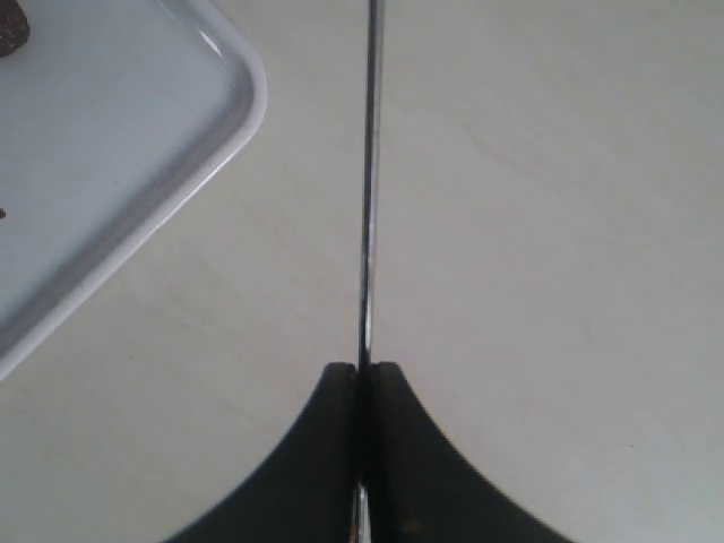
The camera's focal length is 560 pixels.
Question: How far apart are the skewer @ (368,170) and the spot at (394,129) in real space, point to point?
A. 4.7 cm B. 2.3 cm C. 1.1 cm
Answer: B. 2.3 cm

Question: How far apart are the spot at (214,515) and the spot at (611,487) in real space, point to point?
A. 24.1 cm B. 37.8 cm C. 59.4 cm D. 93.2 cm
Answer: A. 24.1 cm

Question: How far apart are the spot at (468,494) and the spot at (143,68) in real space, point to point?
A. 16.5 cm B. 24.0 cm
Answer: B. 24.0 cm

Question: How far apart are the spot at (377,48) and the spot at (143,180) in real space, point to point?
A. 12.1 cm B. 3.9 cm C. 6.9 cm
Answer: A. 12.1 cm

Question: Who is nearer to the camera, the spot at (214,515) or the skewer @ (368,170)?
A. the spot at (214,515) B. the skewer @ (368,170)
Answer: A. the spot at (214,515)

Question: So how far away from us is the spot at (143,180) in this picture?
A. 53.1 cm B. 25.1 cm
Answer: B. 25.1 cm

